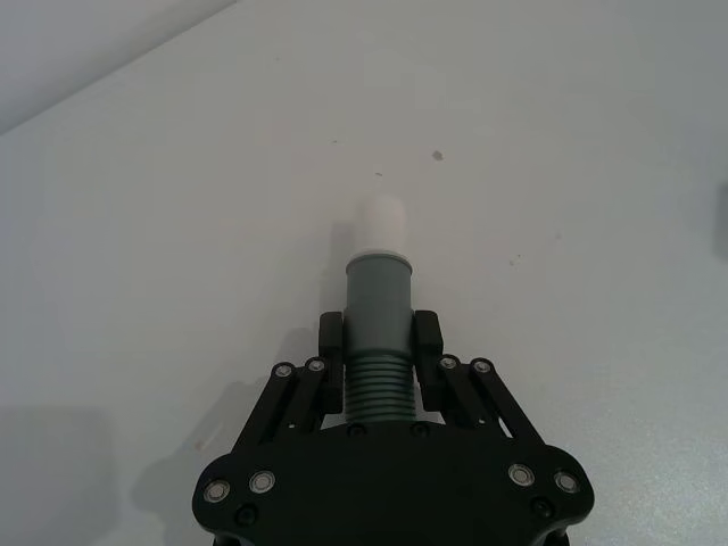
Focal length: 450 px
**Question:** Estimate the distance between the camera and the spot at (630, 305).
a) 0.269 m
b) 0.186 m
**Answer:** b

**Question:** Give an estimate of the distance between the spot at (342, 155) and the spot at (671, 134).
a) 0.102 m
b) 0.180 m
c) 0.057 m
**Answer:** b

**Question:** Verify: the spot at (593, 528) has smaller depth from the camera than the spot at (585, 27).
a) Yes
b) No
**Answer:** a

